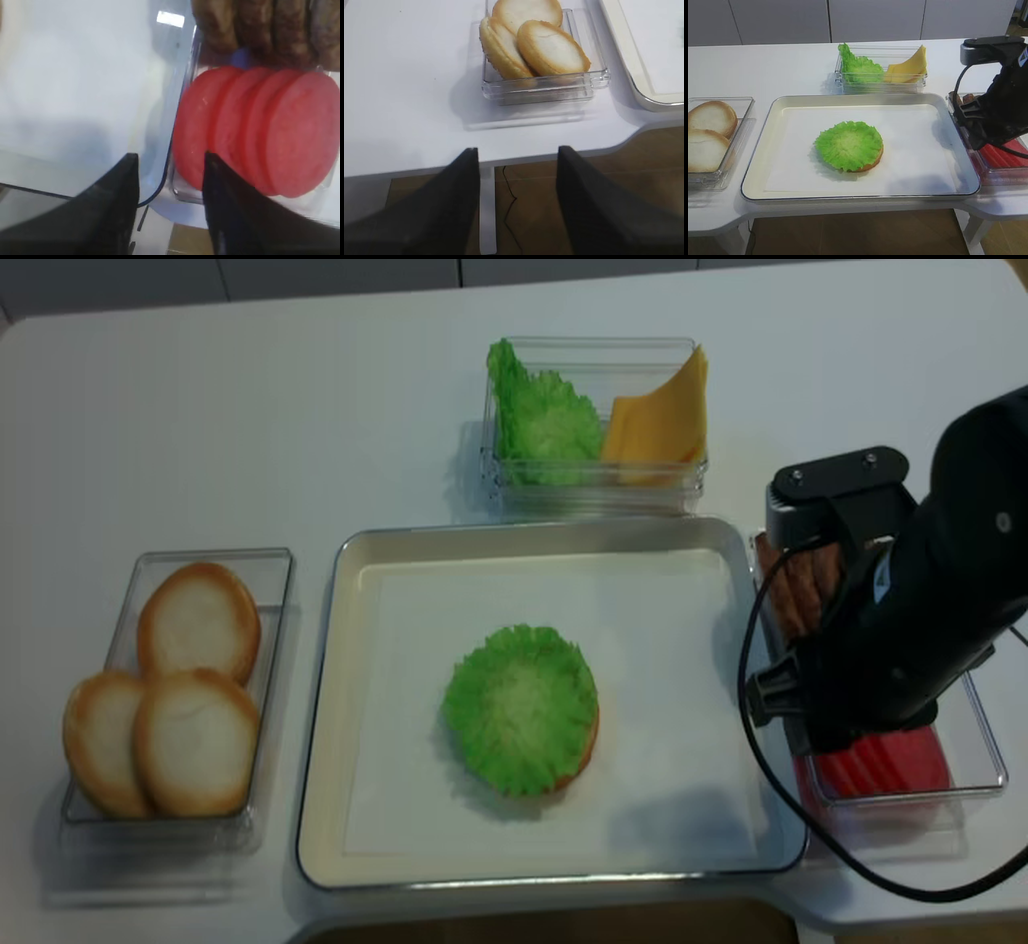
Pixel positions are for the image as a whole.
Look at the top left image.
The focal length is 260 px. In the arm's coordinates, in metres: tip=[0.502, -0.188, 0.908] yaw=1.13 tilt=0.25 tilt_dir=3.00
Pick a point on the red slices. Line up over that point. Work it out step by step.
Red slices: at (255, 133)
Spot straight below the gripper: (173, 157)
Error right in the picture ≈ 0.047 m
Error up in the picture ≈ 0.012 m
Picture right, in the arm's axes = (cos(yaw), sin(yaw)) = (cos(1.13), sin(1.13)) = (0.427, 0.904)
Picture up, in the arm's axes = (-sin(yaw), cos(yaw)) = (-0.904, 0.427)
Move = error right · picture right + error up · picture up = 0.047 · (0.427, 0.904) + 0.012 · (-0.904, 0.427) = (0.009, 0.048) m
Target = tip + move = (0.502, -0.188) + (0.009, 0.048) = (0.511, -0.140) m
Length of the move = √(0.009² + 0.048²) = 0.049 m
Lined up already (within 0.02 m)? 0.049 ≥ 0.02, so no
